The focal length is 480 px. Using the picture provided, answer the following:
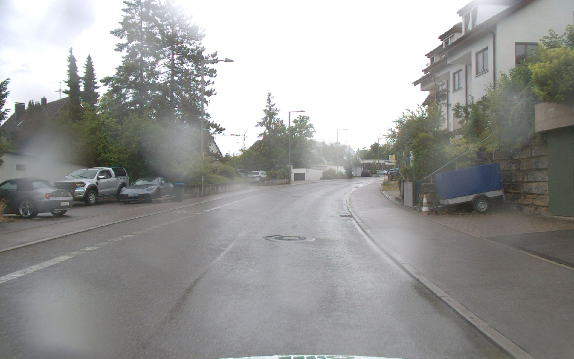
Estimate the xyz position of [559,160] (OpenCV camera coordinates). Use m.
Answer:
(8.13, -0.47, 14.68)

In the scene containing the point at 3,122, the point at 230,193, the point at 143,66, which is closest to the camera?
the point at 3,122

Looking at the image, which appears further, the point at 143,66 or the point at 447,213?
the point at 143,66

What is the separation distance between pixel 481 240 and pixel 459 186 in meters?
6.69

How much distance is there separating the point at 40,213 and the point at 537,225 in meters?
15.2

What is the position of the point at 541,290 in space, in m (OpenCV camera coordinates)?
(3.31, 1.44, 6.39)

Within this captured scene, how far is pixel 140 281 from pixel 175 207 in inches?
596

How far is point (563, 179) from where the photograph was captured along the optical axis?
1450 centimetres

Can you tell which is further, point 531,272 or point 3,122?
point 3,122

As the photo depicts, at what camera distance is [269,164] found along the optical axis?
5894 centimetres

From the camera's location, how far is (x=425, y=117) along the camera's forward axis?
23450 millimetres

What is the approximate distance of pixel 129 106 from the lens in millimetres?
32622

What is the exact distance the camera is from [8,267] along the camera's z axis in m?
7.99

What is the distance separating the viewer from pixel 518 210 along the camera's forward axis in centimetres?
1682

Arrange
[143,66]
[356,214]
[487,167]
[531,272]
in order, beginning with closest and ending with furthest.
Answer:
[531,272] < [487,167] < [356,214] < [143,66]

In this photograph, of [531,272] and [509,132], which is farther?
[509,132]

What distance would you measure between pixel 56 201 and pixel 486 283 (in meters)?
14.1

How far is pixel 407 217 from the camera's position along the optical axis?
17539mm

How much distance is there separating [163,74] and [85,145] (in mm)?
8731

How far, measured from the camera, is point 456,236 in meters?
11.8

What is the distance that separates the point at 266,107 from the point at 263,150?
5089mm

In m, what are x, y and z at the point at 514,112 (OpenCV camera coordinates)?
(7.99, -2.19, 17.32)

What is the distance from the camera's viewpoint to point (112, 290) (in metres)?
6.54
